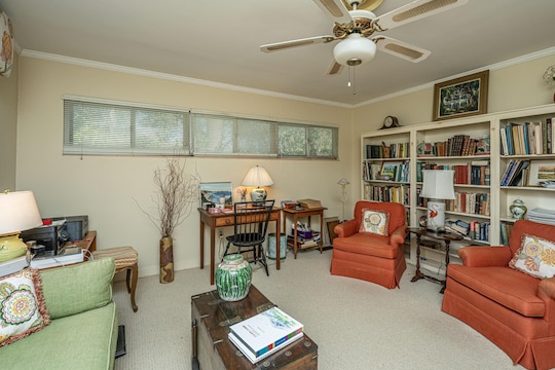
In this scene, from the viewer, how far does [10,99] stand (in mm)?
2452

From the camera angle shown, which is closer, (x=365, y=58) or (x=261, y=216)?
(x=365, y=58)

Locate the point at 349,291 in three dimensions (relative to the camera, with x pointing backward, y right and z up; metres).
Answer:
(-2.72, 0.75, -1.08)

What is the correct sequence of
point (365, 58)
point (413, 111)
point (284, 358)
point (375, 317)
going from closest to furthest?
point (284, 358)
point (365, 58)
point (375, 317)
point (413, 111)

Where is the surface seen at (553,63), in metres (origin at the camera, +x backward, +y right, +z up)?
(-2.34, 2.61, 1.15)

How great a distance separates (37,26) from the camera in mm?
2146

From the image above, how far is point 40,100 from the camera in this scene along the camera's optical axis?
2677mm

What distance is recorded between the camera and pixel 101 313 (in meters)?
1.56

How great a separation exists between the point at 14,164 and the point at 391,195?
14.1ft

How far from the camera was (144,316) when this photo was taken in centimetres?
234

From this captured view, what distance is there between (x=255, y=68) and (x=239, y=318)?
2.50m

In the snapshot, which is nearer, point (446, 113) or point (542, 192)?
point (542, 192)

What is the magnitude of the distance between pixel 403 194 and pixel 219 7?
3.08 meters

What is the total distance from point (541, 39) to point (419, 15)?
1874mm

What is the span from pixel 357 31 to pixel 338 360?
2099 mm

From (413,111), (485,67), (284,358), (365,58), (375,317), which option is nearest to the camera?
(284,358)

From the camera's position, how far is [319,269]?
3.31m

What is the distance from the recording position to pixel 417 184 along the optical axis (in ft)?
11.1

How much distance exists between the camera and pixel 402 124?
3.74 meters

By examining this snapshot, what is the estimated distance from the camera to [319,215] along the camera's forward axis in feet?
14.2

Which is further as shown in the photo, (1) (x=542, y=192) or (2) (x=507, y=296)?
(1) (x=542, y=192)

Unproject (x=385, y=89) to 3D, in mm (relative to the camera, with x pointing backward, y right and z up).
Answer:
(-3669, 1559, 1367)

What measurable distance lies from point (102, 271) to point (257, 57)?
2221 mm
